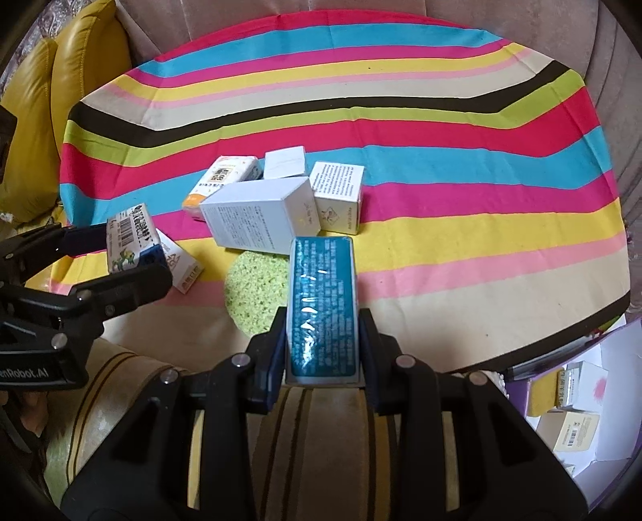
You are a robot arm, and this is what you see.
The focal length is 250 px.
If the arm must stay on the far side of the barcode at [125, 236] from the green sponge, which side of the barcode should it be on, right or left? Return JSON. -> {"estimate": "left"}
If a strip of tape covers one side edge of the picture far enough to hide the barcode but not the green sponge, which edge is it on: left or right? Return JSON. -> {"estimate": "left"}
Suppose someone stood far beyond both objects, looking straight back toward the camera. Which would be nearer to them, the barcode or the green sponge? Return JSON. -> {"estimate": "the green sponge"}
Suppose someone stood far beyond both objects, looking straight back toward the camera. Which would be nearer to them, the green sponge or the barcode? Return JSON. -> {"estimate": "the green sponge"}
